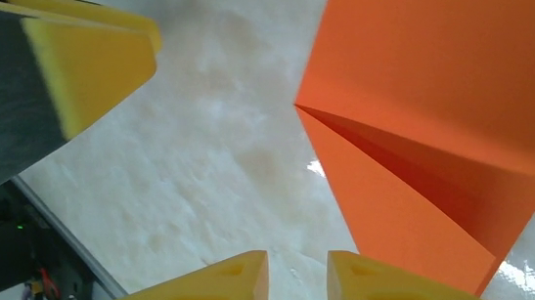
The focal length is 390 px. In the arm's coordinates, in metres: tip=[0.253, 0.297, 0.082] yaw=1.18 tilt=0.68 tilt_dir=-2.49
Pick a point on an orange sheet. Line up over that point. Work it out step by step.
Orange sheet: pixel (458, 65)
Spot straight below the gripper: (399, 194)
Error right in the picture ≈ 0.020 m
Error up in the picture ≈ 0.049 m
Picture right, in the arm's axes = (cos(yaw), sin(yaw)) = (cos(1.18), sin(1.18)) = (0.381, 0.925)
Picture up, in the arm's axes = (-sin(yaw), cos(yaw)) = (-0.925, 0.381)
Move = error right × picture right + error up × picture up = 0.020 × (0.381, 0.925) + 0.049 × (-0.925, 0.381) = (-0.038, 0.037) m
Goal = tip + move = (0.253, 0.297) + (-0.038, 0.037) = (0.215, 0.334) m
Length of the move = √((-0.038)² + 0.037²) = 0.053 m
Lined up before moving (within 0.02 m)? 0.053 ≥ 0.02, so no
